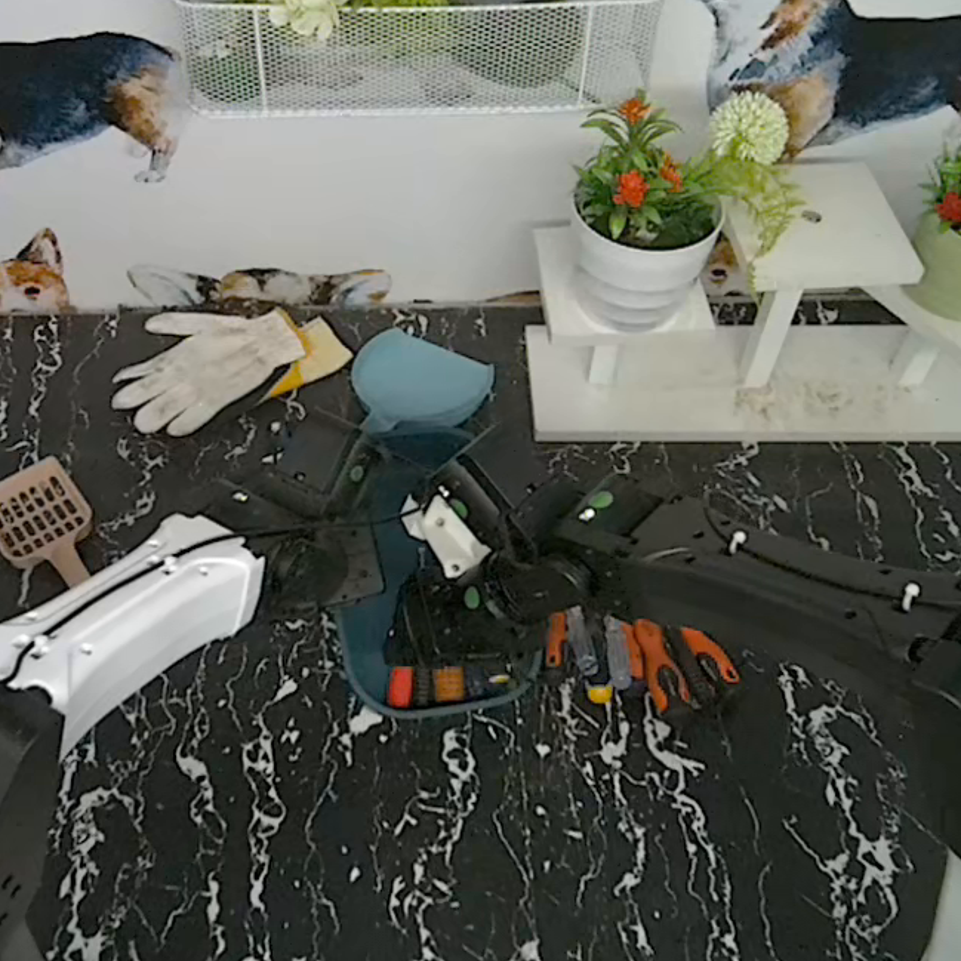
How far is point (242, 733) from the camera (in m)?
0.925
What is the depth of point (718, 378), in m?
1.154
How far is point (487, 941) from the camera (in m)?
0.821
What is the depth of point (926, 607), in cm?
52.1
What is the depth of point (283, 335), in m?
1.191
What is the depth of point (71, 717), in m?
0.500
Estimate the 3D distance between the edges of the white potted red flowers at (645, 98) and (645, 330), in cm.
20.3
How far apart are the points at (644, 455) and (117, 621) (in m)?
0.692
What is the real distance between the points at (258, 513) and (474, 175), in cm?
57.9
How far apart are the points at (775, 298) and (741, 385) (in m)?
0.122
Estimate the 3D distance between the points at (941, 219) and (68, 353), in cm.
86.8
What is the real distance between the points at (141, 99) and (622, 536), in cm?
68.2
